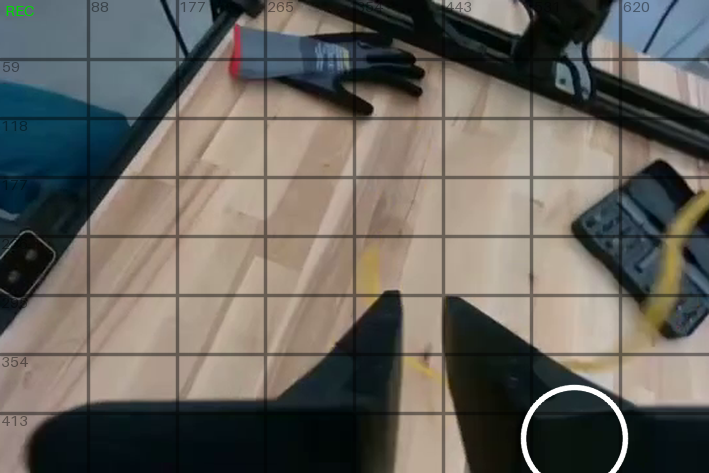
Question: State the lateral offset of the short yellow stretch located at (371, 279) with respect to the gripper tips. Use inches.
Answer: left 0.9 inches

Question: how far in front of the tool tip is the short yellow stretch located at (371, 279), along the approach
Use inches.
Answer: 10.1 inches

